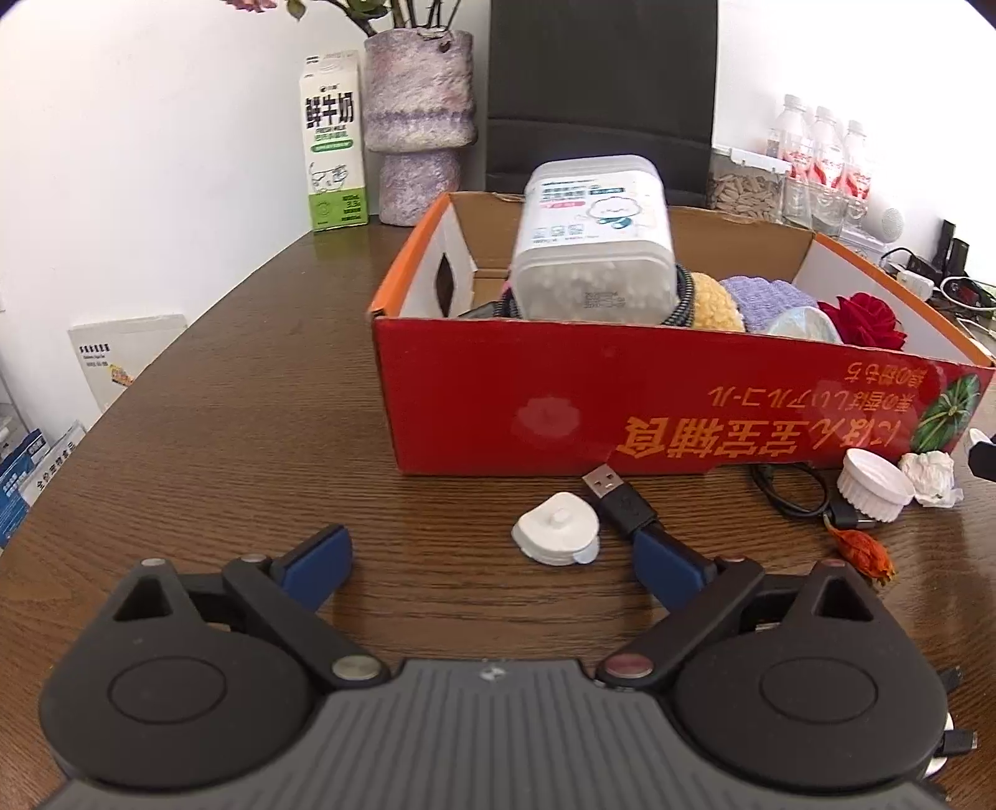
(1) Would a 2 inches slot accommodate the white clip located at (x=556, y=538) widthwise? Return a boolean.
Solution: True
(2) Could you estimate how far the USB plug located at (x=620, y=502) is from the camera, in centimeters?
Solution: Around 16.3 centimeters
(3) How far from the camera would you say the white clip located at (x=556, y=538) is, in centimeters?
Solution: Around 15.2 centimeters
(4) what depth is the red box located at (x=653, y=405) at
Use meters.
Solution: Around 0.161 meters
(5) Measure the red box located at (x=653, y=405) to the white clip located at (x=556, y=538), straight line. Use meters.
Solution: Around 0.059 meters
